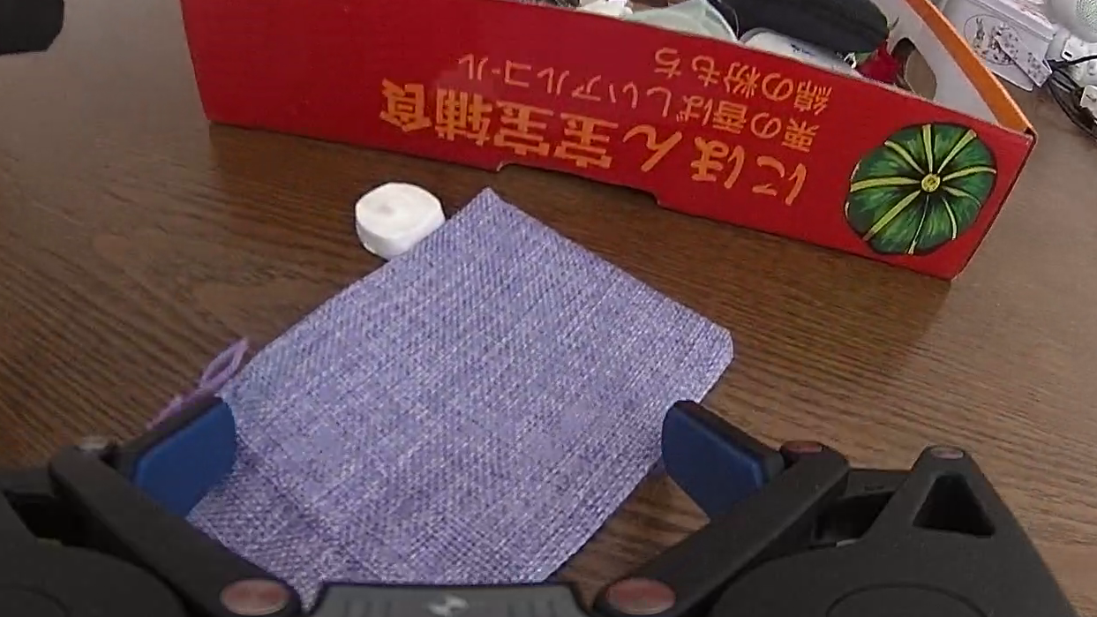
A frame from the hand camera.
Image-space vertical direction of the dark blue zip case seen at column 799, row 10 relative to the red cardboard box seen at column 590, row 133: up or down?
up
Look at the red cardboard box seen at column 590, row 133: is the small white round cap seen at column 398, row 218 to its left or its right in the photo?
left
in the image, relative to the red cardboard box seen at column 590, row 133, is the dark blue zip case seen at column 799, row 10 left or right?
right
If the robot picked up the purple woven pouch, would it need to carry it left or right to reach the dark blue zip case seen at column 799, row 10?
right
I'm curious, is the small white round cap seen at column 398, row 218 wider than 1 cm? Write 1 for yes and 0 for no.
1
